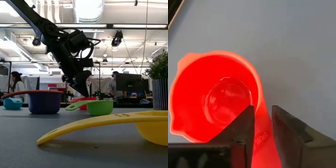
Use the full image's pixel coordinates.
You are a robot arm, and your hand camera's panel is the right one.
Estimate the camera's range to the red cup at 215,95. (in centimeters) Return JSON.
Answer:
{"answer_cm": 14.9}
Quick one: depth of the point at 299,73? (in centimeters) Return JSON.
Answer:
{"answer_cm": 16.2}
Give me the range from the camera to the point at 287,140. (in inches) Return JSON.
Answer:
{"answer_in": 2.8}
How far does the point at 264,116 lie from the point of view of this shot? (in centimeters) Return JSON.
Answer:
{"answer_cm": 10.4}
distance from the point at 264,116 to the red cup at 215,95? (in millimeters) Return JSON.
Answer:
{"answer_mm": 64}
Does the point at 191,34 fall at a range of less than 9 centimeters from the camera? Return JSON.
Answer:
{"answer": false}
